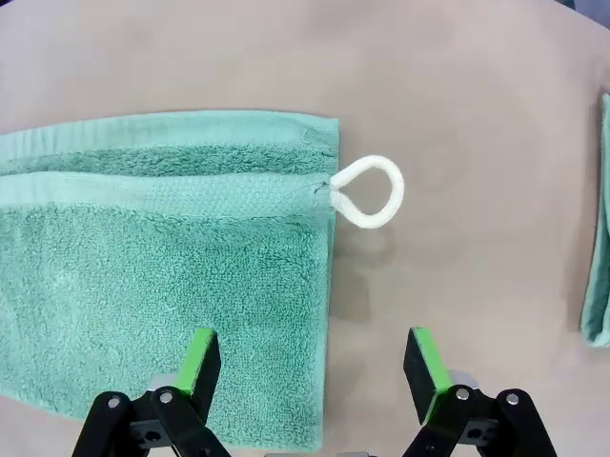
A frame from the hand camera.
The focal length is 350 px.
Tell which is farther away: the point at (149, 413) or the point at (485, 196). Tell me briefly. The point at (485, 196) is further.
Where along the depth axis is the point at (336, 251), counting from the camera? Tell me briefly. The depth is 6.6 in.
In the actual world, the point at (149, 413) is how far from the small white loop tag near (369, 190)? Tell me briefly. I get 5.2 in.
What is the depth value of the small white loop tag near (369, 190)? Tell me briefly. The camera is 6.4 in from the small white loop tag near (369, 190).
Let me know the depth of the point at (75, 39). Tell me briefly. Estimated at 5.9 in.
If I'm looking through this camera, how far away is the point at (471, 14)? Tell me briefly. Somewhere near 5.9 in.
